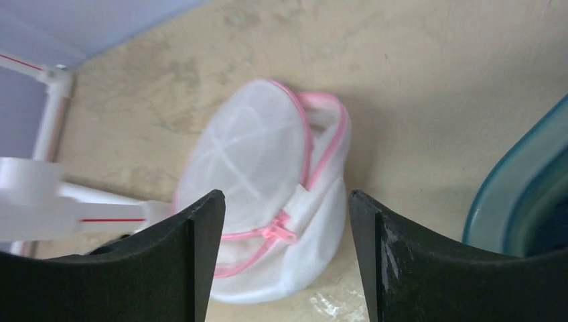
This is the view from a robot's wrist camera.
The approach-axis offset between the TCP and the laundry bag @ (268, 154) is 7.1 centimeters.
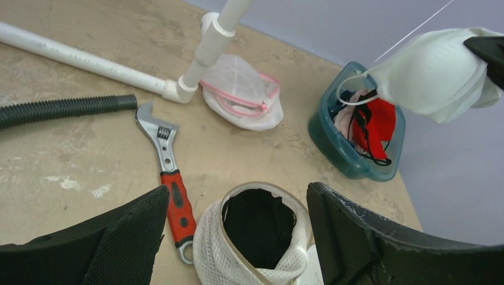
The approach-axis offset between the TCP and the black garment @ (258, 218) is 9.1 centimeters.
